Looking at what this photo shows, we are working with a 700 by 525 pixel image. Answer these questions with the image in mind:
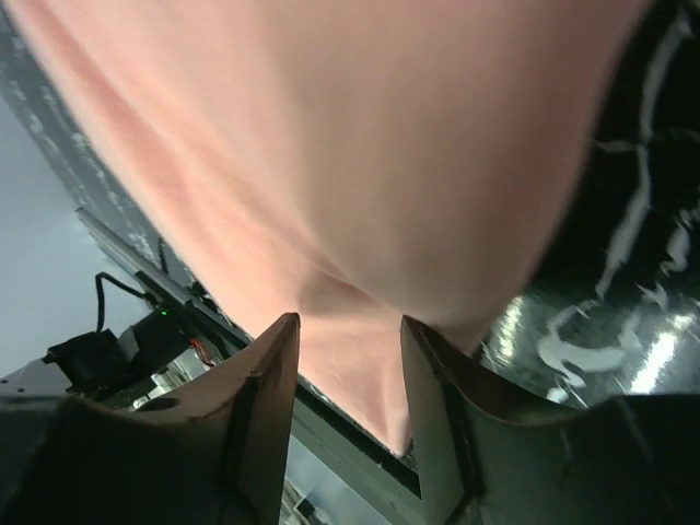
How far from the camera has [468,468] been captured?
62 mm

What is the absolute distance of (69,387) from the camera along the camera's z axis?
417mm

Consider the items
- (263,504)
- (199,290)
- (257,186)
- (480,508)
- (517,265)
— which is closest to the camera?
(480,508)

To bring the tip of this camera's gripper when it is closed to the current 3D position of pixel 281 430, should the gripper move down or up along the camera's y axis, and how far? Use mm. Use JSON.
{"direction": "down", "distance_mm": 20}

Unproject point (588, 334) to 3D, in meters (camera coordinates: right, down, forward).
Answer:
(0.063, 0.018, 0.114)

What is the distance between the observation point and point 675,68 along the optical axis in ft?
0.229

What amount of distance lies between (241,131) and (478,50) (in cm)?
8.4

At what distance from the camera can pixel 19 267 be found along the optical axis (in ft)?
2.102

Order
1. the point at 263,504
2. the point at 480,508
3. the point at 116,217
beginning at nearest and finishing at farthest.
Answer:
the point at 480,508, the point at 263,504, the point at 116,217

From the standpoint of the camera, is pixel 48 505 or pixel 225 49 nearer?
pixel 48 505

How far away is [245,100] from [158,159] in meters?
0.060

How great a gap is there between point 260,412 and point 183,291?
0.421m

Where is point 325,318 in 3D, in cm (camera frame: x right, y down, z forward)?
(-1.1, 2.0, 16.5)

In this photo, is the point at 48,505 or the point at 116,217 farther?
the point at 116,217

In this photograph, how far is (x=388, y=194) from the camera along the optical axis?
0.401 ft

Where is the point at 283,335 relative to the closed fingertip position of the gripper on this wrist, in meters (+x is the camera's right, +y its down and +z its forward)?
(-0.018, -0.001, -0.031)

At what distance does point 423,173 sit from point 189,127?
0.096 m

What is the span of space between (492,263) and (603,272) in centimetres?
2.6

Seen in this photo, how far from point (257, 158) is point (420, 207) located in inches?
2.37

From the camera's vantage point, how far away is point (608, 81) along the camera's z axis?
77 millimetres

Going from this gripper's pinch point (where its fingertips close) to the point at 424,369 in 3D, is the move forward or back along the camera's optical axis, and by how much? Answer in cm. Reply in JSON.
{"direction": "back", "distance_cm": 5.2}

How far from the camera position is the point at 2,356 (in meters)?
0.673

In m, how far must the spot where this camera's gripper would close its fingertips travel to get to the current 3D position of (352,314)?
0.009

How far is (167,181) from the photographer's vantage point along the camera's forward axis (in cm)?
17.5

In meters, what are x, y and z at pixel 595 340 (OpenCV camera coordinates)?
(0.065, 0.020, 0.114)

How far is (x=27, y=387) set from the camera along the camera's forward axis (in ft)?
1.295

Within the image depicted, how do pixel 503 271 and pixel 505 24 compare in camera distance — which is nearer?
pixel 505 24
